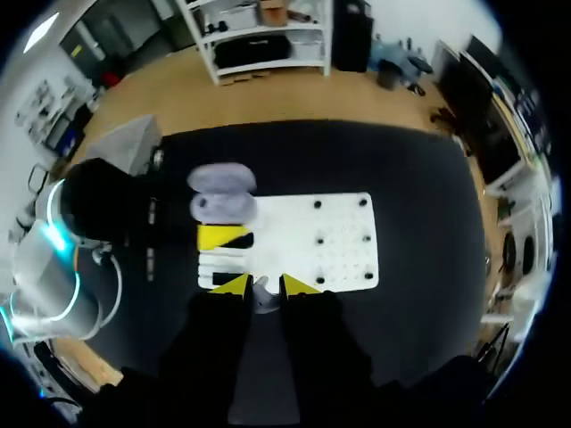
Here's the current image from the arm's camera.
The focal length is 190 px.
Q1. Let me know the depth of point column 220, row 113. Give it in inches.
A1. Roughly 56.3 inches

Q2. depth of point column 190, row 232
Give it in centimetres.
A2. Roughly 32.2 centimetres

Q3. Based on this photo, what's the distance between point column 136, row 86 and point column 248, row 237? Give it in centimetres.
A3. Roughly 354.9 centimetres

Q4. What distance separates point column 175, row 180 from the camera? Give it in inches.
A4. Roughly 14.3 inches

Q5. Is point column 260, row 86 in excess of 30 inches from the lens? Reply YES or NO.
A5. YES

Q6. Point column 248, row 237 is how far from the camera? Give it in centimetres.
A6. Roughly 26.7 centimetres

